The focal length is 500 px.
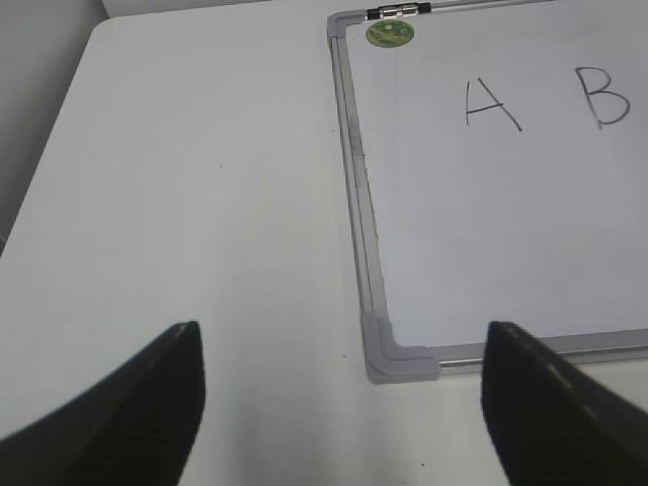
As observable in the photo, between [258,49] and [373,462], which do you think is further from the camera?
[258,49]

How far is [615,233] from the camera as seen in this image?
0.39 m

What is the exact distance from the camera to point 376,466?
30.7 centimetres

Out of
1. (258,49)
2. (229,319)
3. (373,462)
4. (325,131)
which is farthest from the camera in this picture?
(258,49)

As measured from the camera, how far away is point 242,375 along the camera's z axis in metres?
0.35

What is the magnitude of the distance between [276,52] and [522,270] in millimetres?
376

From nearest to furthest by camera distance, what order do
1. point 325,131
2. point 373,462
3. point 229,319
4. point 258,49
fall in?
point 373,462
point 229,319
point 325,131
point 258,49

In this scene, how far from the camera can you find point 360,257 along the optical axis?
1.304 ft

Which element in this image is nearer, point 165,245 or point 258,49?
point 165,245

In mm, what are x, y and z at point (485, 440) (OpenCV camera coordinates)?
(100, 133, 311)

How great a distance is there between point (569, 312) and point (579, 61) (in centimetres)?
30.0

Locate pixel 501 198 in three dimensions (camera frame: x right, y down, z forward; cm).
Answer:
(14.9, -2.3, 42.0)

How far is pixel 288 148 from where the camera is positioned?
485 millimetres

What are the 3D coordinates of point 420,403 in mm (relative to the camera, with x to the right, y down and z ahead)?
(63, 116, 328)

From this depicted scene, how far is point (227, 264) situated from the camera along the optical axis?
40.8 cm

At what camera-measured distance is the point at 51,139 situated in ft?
1.73

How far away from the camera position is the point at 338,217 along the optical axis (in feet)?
1.40

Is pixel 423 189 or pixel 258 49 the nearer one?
pixel 423 189

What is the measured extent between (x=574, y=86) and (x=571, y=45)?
0.234 ft

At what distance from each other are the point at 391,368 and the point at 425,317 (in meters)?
0.05

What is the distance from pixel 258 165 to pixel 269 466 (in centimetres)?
26.5

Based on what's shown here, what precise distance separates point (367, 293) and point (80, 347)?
0.714ft

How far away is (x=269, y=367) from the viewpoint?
1.154 feet
